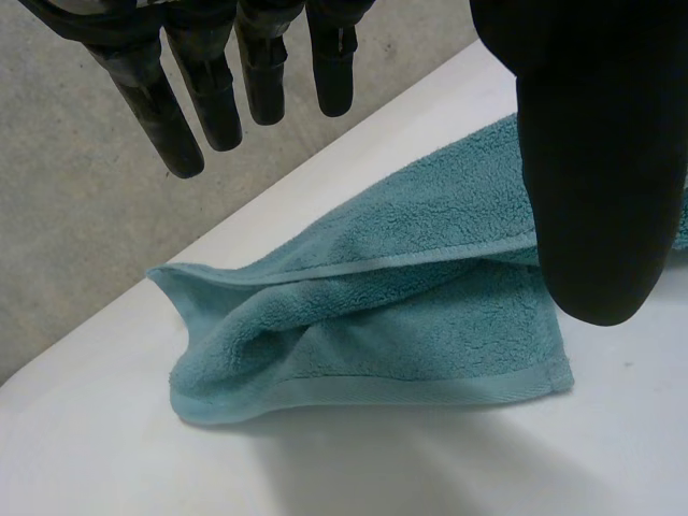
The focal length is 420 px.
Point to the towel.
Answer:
(377,312)

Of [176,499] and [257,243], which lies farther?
[257,243]

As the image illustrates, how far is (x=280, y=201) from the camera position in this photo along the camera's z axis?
578 millimetres

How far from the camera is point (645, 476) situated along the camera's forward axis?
0.484 ft

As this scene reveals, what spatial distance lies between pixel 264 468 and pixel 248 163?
0.510 meters

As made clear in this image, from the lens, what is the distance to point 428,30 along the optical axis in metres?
0.741

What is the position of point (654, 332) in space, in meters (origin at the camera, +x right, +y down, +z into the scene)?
(0.139, 0.032, 0.188)

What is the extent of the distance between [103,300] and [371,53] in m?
0.567

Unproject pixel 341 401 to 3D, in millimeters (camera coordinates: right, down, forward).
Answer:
(-2, 76, 230)

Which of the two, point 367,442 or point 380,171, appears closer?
point 367,442

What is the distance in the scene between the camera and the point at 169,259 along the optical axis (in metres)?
0.621

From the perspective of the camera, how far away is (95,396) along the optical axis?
379 millimetres

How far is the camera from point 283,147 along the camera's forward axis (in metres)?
0.666

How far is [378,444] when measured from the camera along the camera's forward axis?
0.659 ft

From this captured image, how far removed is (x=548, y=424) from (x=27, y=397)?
0.532 metres

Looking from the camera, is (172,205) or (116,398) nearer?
(116,398)

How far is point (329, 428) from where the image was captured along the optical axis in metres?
0.221

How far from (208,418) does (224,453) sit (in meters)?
0.033
